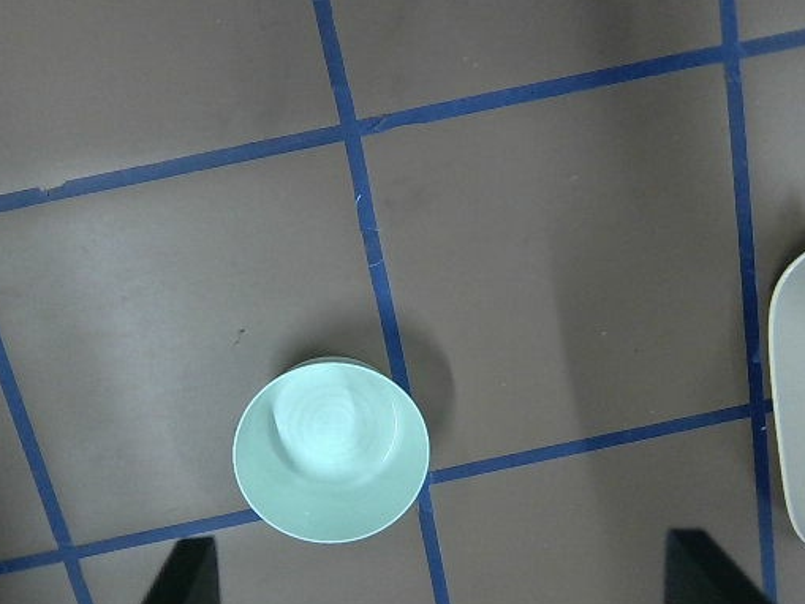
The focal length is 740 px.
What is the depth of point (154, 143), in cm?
43.6
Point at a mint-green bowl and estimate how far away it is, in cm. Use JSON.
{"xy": [332, 438], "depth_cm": 48.5}
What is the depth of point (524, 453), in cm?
49.9
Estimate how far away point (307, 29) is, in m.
0.426
